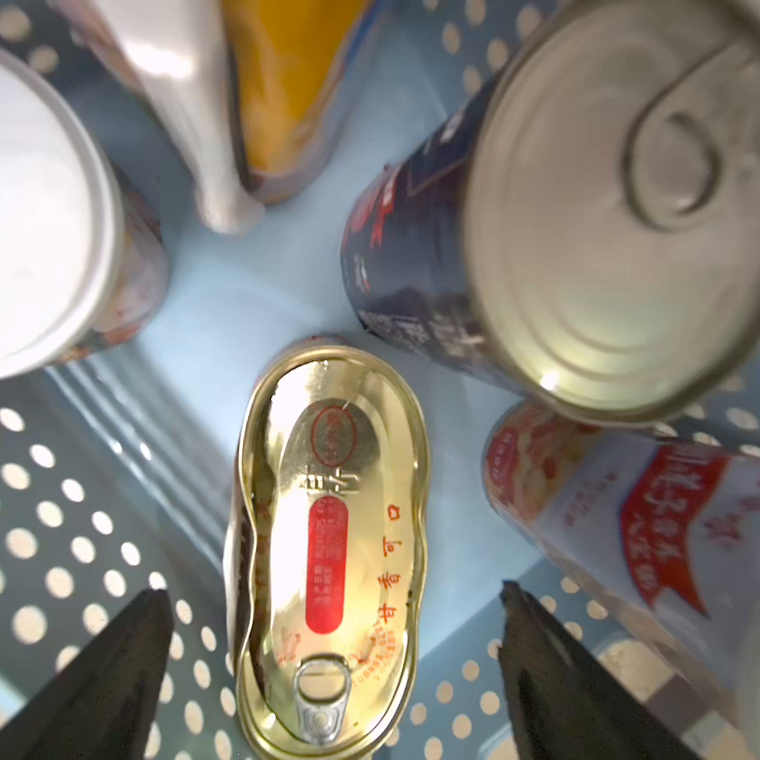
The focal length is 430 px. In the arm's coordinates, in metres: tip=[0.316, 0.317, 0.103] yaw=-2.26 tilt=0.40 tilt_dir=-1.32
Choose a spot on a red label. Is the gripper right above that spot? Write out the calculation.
Red label: pixel (327, 515)
Going straight down, the gripper lands at: (300, 514)
Gap right in the picture ≈ 0.008 m
Gap up in the picture ≈ -0.001 m
Picture right, in the arm's axes = (cos(yaw), sin(yaw)) = (cos(-2.26), sin(-2.26)) = (-0.636, -0.772)
Picture up, in the arm's axes = (-sin(yaw), cos(yaw)) = (0.772, -0.636)
Move = gap right · picture right + gap up · picture up = 0.008 · (-0.636, -0.772) + (-0.001) · (0.772, -0.636) = (-0.006, -0.006) m
Target = tip + move = (0.316, 0.317) + (-0.006, -0.006) = (0.310, 0.311) m
Distance to move = √((-0.006)² + (-0.006)²) = 0.008 m
Lined up (within 0.02 m)? 0.008 < 0.02, so yes
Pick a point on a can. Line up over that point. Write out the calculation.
Can: pixel (572, 249)
Going straight down, the gripper lands at: (300, 514)
Gap right in the picture ≈ 0.041 m
Gap up in the picture ≈ 0.075 m
Picture right, in the arm's axes = (cos(yaw), sin(yaw)) = (cos(-2.26), sin(-2.26)) = (-0.636, -0.772)
Picture up, in the arm's axes = (-sin(yaw), cos(yaw)) = (0.772, -0.636)
Move = gap right · picture right + gap up · picture up = 0.041 · (-0.636, -0.772) + 0.075 · (0.772, -0.636) = (0.032, -0.079) m
Target = tip + move = (0.316, 0.317) + (0.032, -0.079) = (0.348, 0.238) m
Distance to move = √(0.032² + (-0.079)²) = 0.085 m
Lined up already (within 0.02 m)? 0.085 ≥ 0.02, so no
